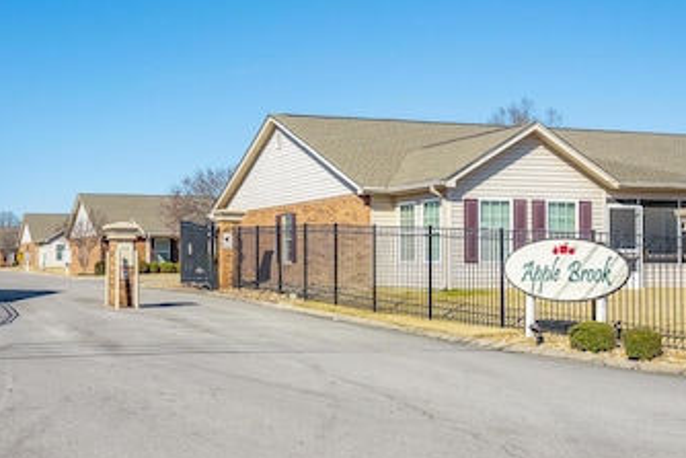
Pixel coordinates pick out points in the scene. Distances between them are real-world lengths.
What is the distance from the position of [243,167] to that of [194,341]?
2372 cm

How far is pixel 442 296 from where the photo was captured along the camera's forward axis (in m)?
28.9

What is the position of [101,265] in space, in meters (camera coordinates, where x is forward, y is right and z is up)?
(66.79, -14.84, -2.29)

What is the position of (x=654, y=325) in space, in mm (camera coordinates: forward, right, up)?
(21318, 5838, -1801)

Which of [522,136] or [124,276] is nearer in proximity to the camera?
[124,276]

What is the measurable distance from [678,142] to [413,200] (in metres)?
16.7

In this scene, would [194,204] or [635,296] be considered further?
[194,204]

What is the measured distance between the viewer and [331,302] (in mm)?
27895

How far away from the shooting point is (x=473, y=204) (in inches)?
1225

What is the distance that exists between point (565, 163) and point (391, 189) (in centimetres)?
540

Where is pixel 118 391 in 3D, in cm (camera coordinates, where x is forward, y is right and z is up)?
(1239, -255, -184)

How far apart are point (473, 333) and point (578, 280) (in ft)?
7.26

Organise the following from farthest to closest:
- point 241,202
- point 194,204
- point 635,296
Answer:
1. point 194,204
2. point 241,202
3. point 635,296

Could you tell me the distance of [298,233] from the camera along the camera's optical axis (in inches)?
1364

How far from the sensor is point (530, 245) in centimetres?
1878

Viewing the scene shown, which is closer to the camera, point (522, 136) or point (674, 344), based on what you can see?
point (674, 344)

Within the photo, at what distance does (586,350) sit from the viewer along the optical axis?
17.3 meters

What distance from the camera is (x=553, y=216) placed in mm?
32723

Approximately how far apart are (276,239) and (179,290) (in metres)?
4.38

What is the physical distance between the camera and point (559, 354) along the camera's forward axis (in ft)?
57.4

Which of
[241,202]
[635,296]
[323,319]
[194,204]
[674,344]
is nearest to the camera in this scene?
[674,344]

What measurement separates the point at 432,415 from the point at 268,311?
14.7 metres

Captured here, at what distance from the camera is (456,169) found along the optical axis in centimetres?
3028
